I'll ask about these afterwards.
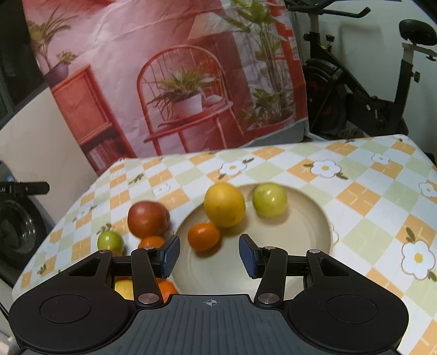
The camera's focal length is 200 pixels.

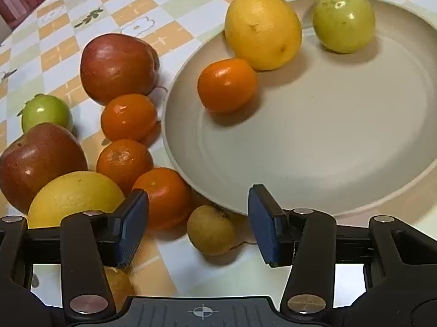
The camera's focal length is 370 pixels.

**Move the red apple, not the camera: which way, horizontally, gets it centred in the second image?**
Right

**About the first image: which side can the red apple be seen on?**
Left

